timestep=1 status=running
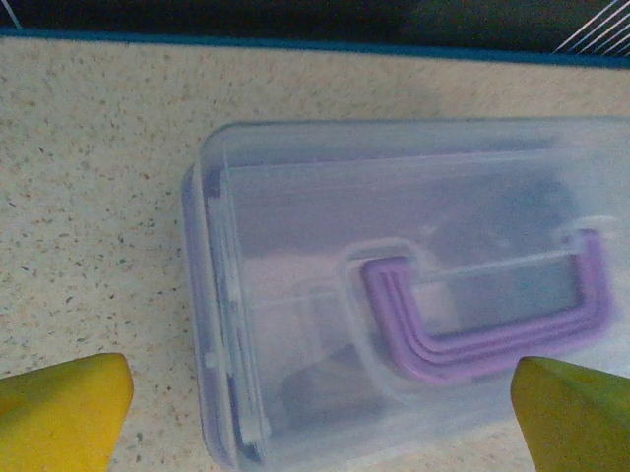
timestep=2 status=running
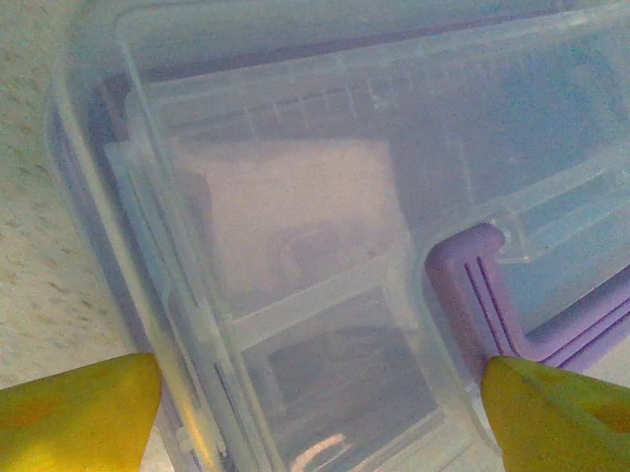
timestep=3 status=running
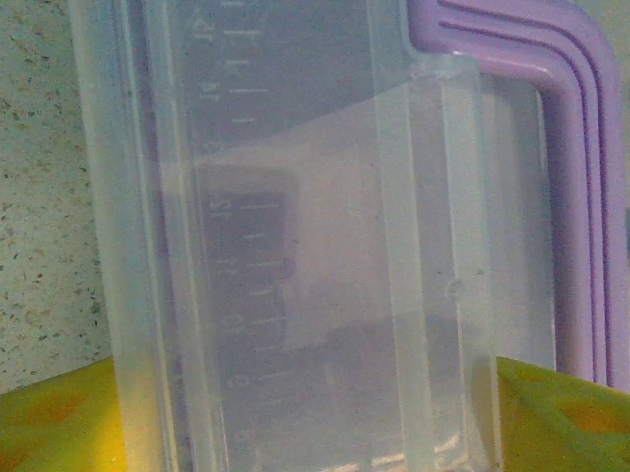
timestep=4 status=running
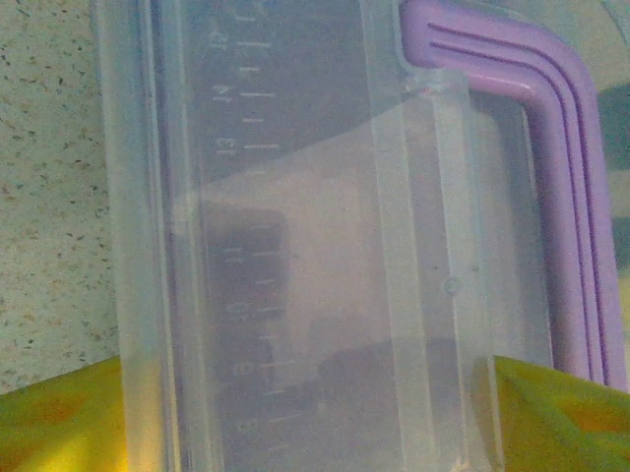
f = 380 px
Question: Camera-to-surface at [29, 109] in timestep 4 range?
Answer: 0.165 m

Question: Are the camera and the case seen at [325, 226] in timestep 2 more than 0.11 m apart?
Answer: yes

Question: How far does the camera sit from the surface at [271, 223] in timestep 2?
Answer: 0.203 m

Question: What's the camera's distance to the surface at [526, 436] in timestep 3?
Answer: 0.072 m

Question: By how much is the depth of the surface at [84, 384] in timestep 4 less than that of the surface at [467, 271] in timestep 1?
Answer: 0.231 m

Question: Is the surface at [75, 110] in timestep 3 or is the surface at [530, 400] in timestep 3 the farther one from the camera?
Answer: the surface at [75, 110] in timestep 3

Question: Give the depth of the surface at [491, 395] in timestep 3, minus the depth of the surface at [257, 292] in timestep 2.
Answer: -0.114 m

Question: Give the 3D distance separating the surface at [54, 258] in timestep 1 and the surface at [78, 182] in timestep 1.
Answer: 0.051 m

